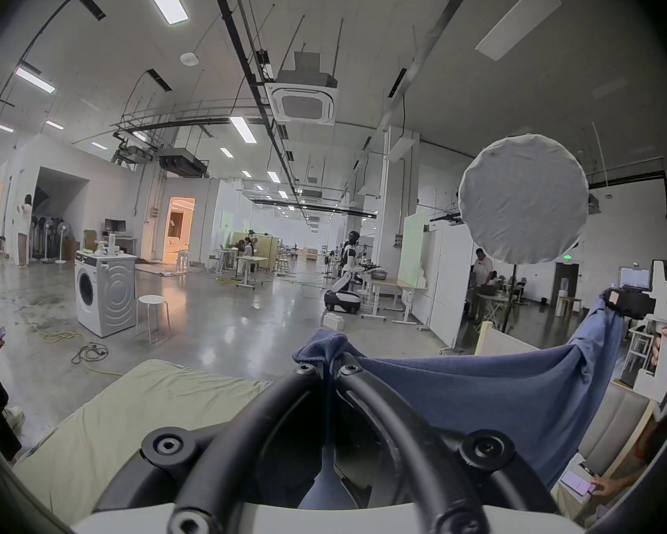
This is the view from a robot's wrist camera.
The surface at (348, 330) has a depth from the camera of 11.0 feet.
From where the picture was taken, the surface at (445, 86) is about 11.7 feet away.
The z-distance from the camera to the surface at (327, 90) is 7.8 feet.
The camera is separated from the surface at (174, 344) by 6.4 feet.
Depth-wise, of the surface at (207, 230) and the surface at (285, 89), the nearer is the surface at (285, 89).
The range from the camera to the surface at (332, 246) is 24.2 feet.
